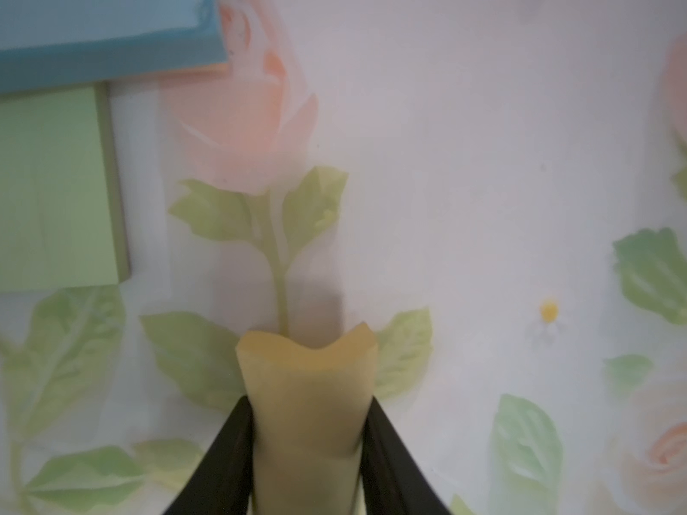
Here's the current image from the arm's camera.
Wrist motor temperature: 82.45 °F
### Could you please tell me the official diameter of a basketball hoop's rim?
18 inches (about 46 cm)

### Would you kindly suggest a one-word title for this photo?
Grasp

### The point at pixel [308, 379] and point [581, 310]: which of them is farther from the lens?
Point [581, 310], I'd say.

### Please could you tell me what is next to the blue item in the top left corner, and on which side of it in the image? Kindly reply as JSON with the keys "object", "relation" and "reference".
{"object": "light green block", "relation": "below", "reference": "blue item"}

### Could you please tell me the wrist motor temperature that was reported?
82.45 °F

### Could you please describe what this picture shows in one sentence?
Dark gripper fingers hold a pale yellow object above a white surface with a pattern of roses and leaves, with a blue item and a light green block at the upper left.

